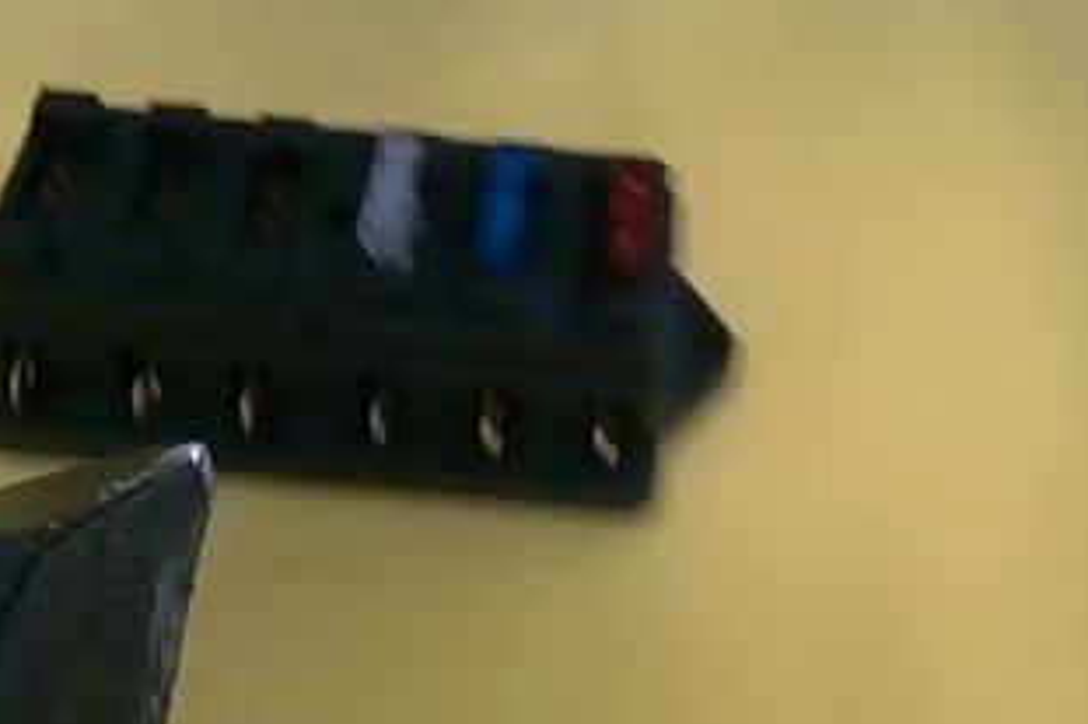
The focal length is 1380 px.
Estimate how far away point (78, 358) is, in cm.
17.9
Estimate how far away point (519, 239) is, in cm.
17.7
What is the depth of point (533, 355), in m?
0.174
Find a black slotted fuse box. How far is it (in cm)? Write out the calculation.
Position in the image: (355, 306)
Opposite edges: (327, 482), (363, 130)
Size in pixels = √((363 − 327)² + (482 − 130)²) = 354 px
True size ≈ 4.7 cm
Depth = focal length × true size ÷ size in pixels = 1380 × 4.7 ÷ 354 = 18.3 cm
